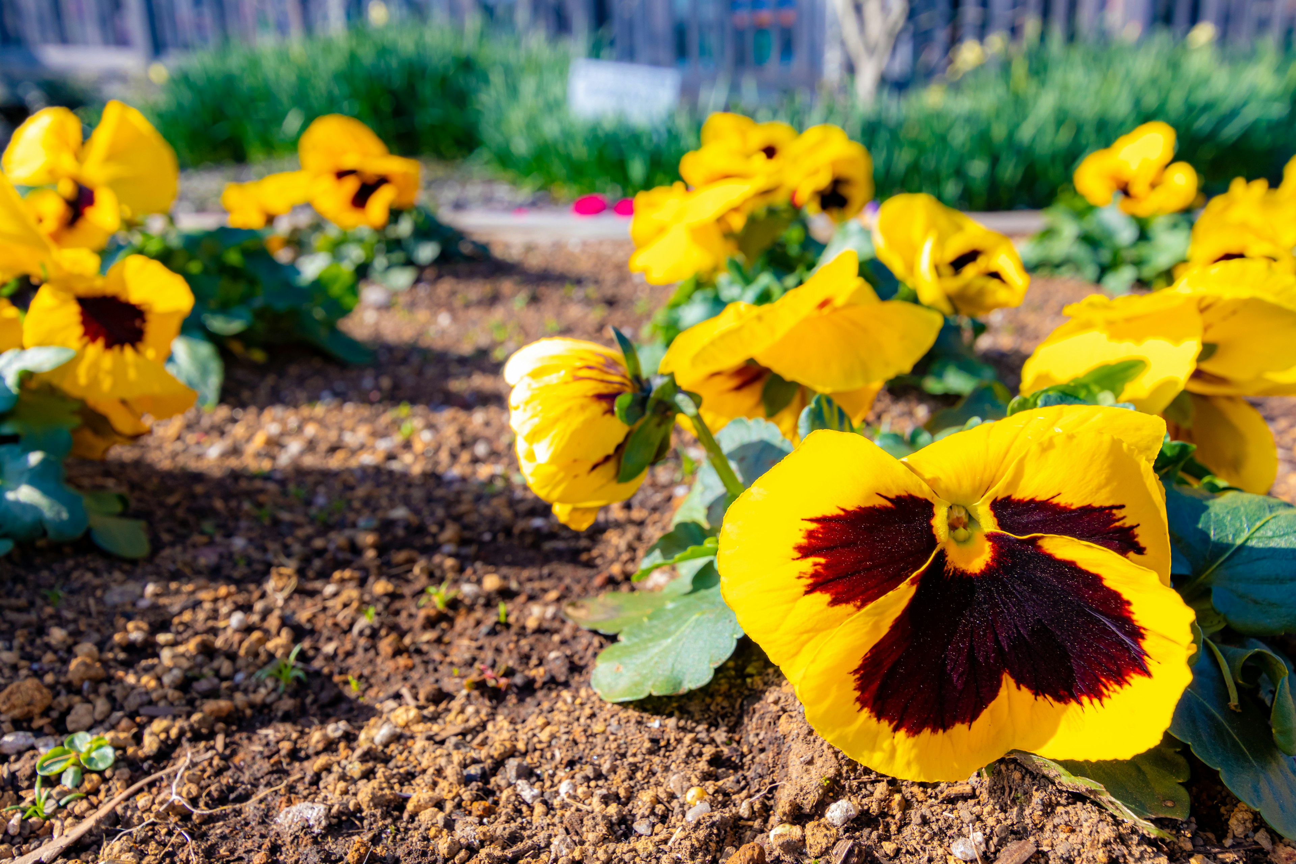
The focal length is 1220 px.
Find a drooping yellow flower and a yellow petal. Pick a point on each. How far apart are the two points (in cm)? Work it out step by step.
Drooping yellow flower: pixel (970, 592), depth ≈ 17.2 cm
Yellow petal: pixel (815, 508), depth ≈ 16.6 cm
Difference across the image ≈ 2.6 cm
Depth difference = 17.2 - 16.6 = 0.6 cm
Straight-line distance = √(difference across the image² + depth difference²) = √(2.6² + 0.6²) = 2.7 cm
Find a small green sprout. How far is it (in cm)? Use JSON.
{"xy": [77, 758], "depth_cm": 22.9}
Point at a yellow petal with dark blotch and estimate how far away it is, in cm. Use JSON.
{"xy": [989, 658], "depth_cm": 17.1}
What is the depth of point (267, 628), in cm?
27.6
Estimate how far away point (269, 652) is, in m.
0.268
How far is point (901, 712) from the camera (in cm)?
17.0
